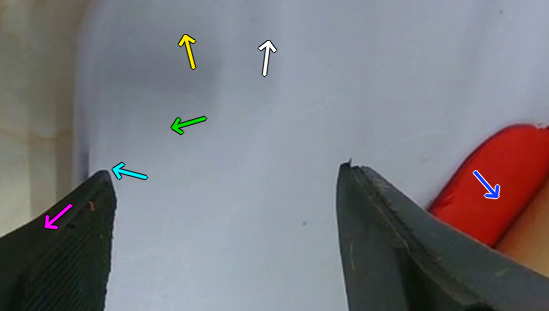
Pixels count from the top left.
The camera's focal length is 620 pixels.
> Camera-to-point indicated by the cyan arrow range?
16.5 centimetres
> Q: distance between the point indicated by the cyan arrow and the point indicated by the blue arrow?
17.0 centimetres
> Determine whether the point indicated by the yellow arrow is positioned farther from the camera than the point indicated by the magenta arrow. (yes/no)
yes
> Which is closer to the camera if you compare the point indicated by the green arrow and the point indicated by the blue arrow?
the point indicated by the green arrow
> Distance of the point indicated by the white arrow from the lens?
17.1 centimetres
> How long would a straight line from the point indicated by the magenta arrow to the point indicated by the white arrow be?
8.7 centimetres
